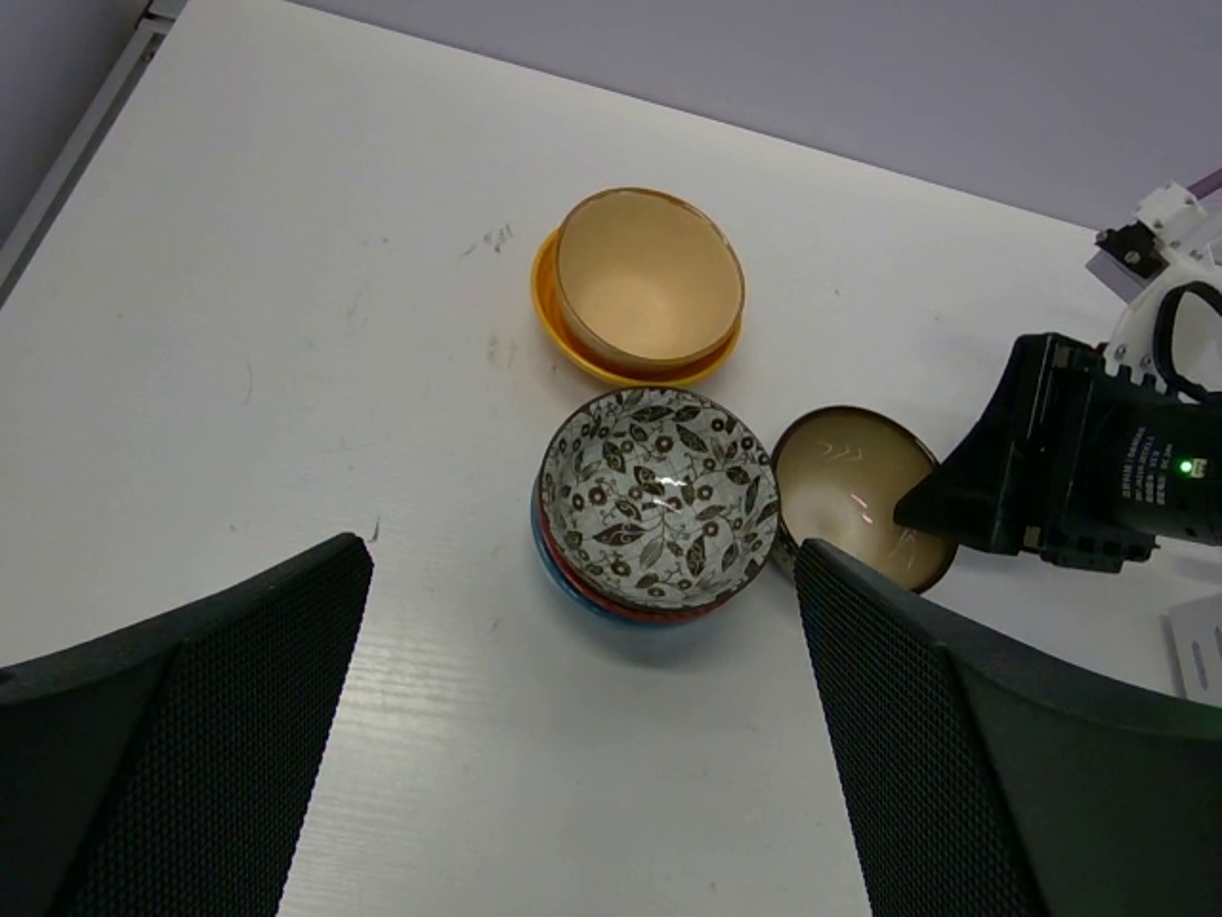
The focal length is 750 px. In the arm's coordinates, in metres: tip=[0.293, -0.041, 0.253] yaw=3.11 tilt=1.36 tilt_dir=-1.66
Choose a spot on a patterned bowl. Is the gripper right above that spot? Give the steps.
Patterned bowl: pixel (659, 501)
Spot straight below the gripper: (476, 722)
Offset right in the picture ≈ 0.084 m
Offset up in the picture ≈ 0.113 m
Picture right, in the arm's axes = (cos(yaw), sin(yaw)) = (cos(3.11), sin(3.11)) = (-1.000, 0.032)
Picture up, in the arm's axes = (-sin(yaw), cos(yaw)) = (-0.032, -1.000)
Move = offset right * picture right + offset up * picture up = 0.084 * (-1.000, 0.032) + 0.113 * (-0.032, -1.000) = (-0.088, -0.110) m
Goal = tip + move = (0.293, -0.041) + (-0.088, -0.110) = (0.205, -0.151) m
Length of the move = sqrt((-0.088)^2 + (-0.110)^2) = 0.141 m
Lined up (within 0.02 m)? 0.141 >= 0.02, so no
